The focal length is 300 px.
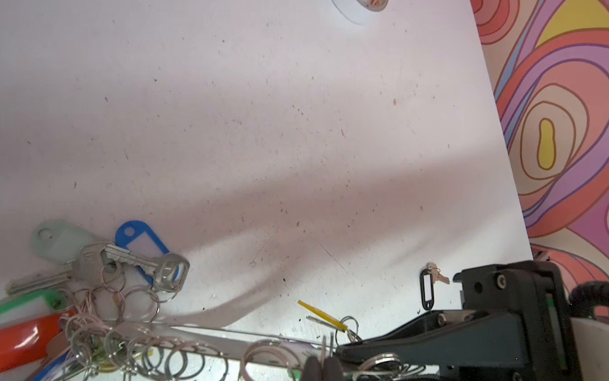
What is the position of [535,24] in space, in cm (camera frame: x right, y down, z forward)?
(44.1, -29.3, 56.1)

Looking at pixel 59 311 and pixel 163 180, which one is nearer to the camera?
pixel 59 311

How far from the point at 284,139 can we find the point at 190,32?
0.362 feet

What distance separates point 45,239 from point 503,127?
29.63 inches

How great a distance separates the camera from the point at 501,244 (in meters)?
0.498

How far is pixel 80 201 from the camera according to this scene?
0.646 feet

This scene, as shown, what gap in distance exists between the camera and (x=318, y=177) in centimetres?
30.5

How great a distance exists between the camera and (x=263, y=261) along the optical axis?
10.11 inches

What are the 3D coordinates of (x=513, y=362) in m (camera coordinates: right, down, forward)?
(0.088, 0.067, 0.118)

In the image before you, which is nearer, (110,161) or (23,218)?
(23,218)

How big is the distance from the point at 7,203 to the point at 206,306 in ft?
0.420

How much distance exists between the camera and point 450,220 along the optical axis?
42.4cm

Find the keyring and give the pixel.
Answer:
[195,373]

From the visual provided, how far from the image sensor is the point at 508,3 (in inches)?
23.25

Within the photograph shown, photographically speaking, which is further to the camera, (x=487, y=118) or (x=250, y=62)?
(x=487, y=118)

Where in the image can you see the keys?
(428, 287)

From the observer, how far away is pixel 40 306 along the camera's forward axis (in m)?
0.178

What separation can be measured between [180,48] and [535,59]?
64.8cm

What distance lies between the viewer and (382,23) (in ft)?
1.334
